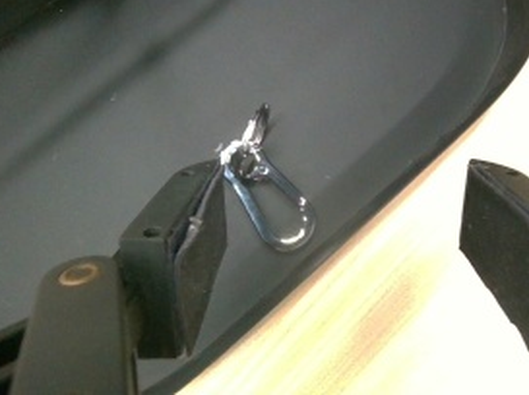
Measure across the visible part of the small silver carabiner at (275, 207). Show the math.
True span ≈ 5.0 cm
Edge pixels: (243, 135), (293, 248)
Span in the image = √((293 - 243)² + (248 - 135)²) = 124 px
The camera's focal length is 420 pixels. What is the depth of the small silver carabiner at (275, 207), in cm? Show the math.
Depth = focal length · true span / span in the image = 420 · 5.0 / 124 = 16.9 cm
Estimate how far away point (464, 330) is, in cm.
16.6
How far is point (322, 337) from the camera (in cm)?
16.2
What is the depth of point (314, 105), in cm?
17.8
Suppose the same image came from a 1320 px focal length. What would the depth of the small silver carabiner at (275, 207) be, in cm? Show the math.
Depth = focal length · true span / span in the image = 1320 · 5.0 / 124 = 53.2 cm
